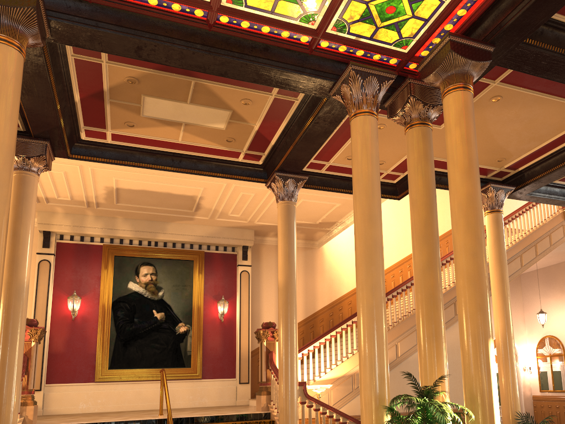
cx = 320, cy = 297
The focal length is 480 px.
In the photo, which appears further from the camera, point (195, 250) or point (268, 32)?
point (195, 250)

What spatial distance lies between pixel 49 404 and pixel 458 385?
957 cm

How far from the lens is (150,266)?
12556 millimetres

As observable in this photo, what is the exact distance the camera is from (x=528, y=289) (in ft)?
56.6

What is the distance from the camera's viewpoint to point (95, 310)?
11894 mm

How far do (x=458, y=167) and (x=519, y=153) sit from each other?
4496 millimetres

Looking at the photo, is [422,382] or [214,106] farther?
[214,106]

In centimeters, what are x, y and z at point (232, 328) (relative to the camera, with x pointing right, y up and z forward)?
(-240, -84, 1310)

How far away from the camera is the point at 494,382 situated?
16.4 ft

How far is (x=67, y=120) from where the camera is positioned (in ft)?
23.8

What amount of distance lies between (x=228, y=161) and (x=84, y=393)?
21.9 feet

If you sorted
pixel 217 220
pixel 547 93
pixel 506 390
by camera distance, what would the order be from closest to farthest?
1. pixel 547 93
2. pixel 506 390
3. pixel 217 220

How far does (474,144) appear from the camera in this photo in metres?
5.47

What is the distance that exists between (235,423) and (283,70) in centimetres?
586

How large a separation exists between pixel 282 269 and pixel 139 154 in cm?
322

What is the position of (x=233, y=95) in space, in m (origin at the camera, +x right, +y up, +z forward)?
(-1.30, 2.93, 6.96)

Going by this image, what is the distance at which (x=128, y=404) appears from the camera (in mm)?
11796

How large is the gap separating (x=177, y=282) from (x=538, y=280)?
12185mm

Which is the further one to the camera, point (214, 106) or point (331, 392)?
point (331, 392)

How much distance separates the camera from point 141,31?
534cm

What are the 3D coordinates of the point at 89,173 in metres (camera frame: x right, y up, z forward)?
(-4.65, 2.47, 9.57)

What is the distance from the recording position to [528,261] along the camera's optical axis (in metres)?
12.8

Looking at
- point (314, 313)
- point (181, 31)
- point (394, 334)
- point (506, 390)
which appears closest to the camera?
point (181, 31)
